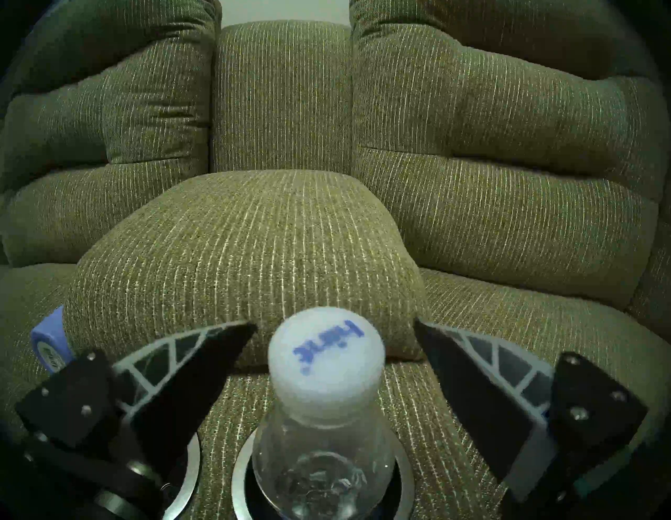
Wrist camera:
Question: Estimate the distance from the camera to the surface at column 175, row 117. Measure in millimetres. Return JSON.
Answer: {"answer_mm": 405}

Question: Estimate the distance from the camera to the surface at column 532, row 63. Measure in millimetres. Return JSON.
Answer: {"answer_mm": 346}

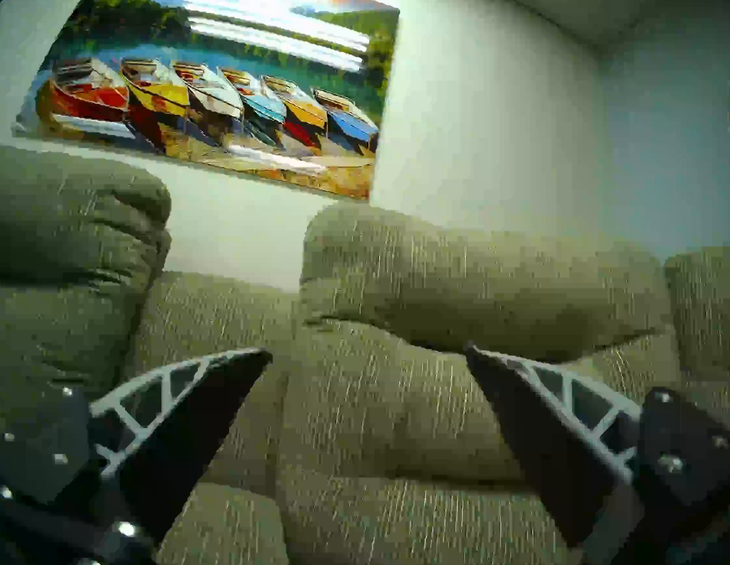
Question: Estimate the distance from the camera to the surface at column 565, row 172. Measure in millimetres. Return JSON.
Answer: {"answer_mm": 1203}

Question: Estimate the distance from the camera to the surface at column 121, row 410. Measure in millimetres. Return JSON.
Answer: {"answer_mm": 63}

